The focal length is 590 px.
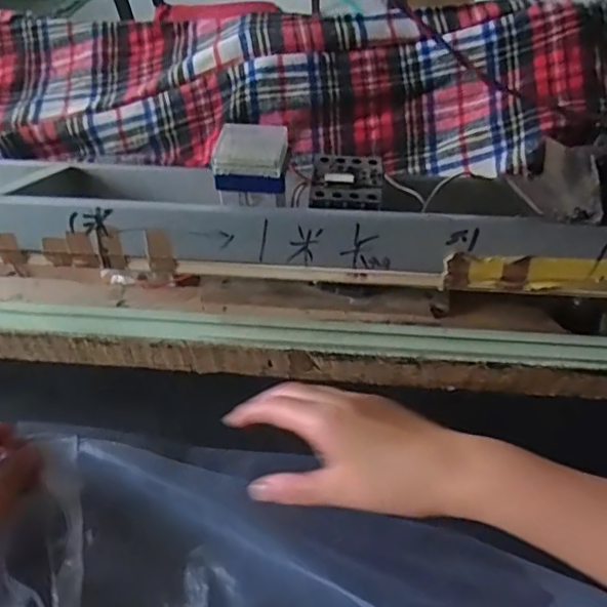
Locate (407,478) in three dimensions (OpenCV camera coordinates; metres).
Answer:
(0.058, 0.098, 0.328)

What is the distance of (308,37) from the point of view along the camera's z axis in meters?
0.583

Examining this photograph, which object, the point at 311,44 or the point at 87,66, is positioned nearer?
the point at 311,44

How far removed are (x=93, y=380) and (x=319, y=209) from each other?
0.808 feet

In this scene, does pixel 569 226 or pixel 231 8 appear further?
pixel 231 8

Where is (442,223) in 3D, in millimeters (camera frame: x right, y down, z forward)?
(96, -56, 405)

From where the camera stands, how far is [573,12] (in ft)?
1.817

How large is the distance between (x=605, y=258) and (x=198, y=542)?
0.333 meters

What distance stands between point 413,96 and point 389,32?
68 millimetres

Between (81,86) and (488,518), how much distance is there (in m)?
0.591

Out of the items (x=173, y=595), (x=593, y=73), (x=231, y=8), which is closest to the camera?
(x=173, y=595)

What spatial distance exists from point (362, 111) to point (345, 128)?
0.024 meters

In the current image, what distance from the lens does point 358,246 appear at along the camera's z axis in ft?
1.371

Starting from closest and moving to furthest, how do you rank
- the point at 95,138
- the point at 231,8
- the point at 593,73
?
1. the point at 593,73
2. the point at 95,138
3. the point at 231,8

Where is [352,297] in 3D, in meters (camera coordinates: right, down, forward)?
(0.041, -0.005, 0.493)

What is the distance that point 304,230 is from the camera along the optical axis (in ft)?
1.373

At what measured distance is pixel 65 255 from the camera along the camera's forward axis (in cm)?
45.0

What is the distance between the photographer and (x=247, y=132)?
0.459 metres

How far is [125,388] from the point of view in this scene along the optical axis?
497mm

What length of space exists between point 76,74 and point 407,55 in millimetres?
363

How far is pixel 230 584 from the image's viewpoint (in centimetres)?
37.2

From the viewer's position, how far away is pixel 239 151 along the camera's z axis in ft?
1.453

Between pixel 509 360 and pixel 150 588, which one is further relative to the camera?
pixel 509 360
